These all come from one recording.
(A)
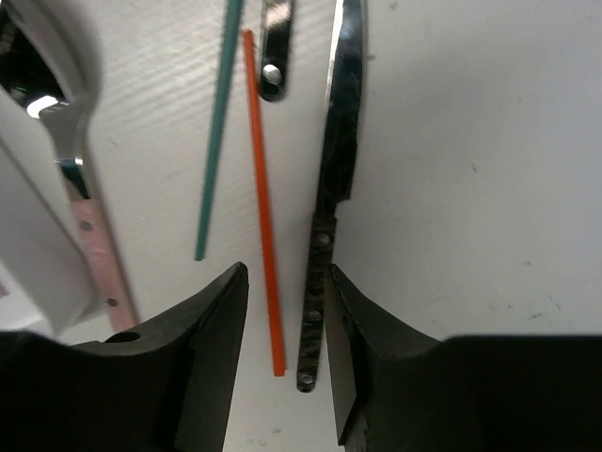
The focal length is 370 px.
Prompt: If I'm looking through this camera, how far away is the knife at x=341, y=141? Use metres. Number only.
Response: 0.174

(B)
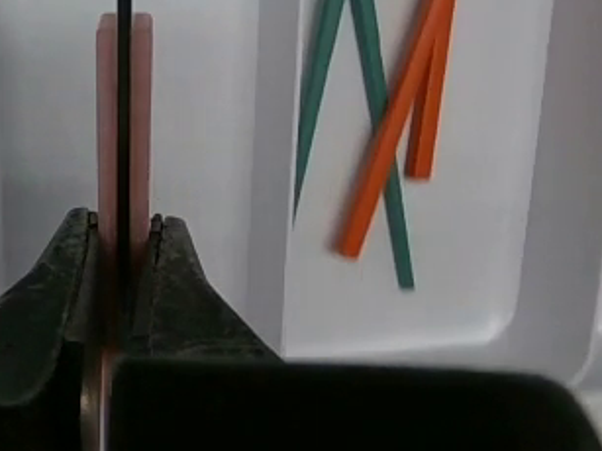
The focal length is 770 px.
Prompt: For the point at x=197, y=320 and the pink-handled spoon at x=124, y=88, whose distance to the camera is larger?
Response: pink-handled spoon at x=124, y=88

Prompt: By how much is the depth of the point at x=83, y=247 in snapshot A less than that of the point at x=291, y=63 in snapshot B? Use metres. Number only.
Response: 0.033

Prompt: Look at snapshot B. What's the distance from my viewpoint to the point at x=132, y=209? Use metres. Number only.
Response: 0.124

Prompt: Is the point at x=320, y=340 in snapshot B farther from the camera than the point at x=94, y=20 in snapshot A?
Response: yes

